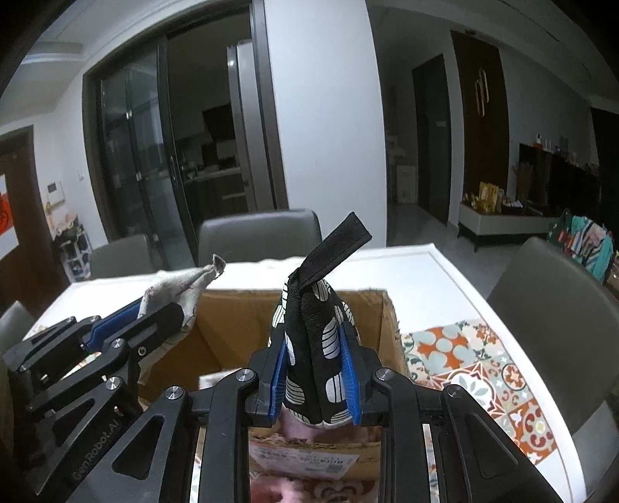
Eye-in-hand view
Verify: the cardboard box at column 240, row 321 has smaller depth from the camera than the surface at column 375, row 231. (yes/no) Yes
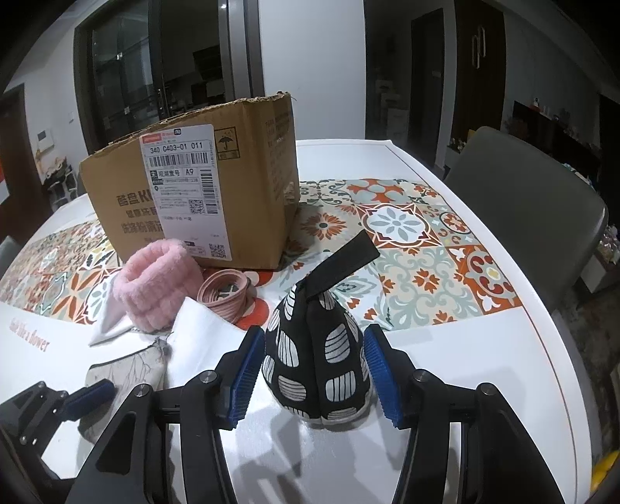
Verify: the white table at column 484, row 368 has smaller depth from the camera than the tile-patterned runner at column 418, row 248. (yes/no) Yes
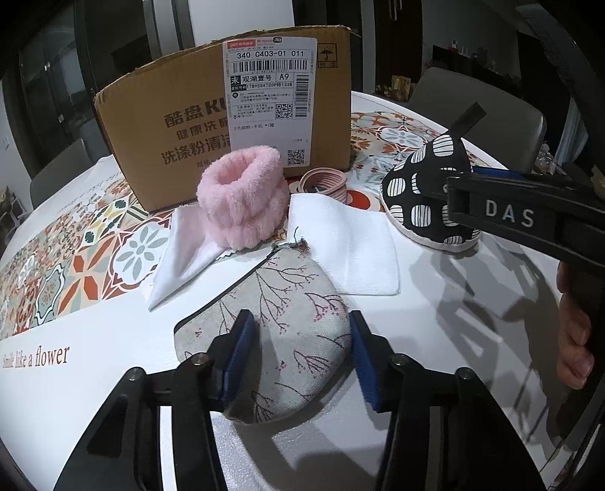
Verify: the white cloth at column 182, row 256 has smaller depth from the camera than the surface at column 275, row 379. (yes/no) No
